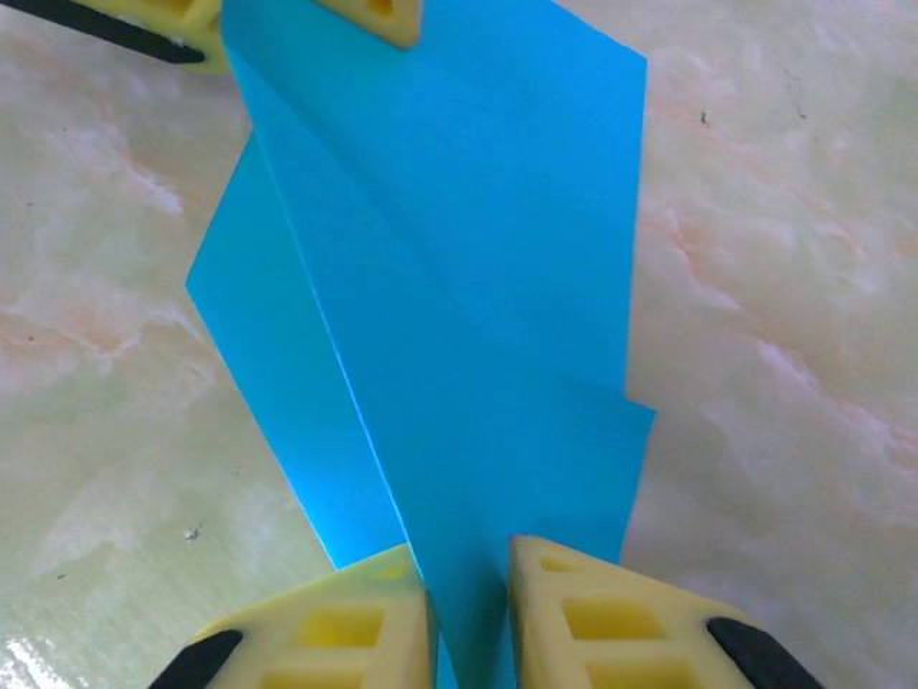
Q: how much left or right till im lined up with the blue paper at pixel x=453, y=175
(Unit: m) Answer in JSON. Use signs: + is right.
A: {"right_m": -0.004}
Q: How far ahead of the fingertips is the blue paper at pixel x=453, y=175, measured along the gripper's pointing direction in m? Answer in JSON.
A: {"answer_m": 0.062}
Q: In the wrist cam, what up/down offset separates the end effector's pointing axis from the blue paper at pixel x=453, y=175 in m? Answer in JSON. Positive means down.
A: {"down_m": -0.054}
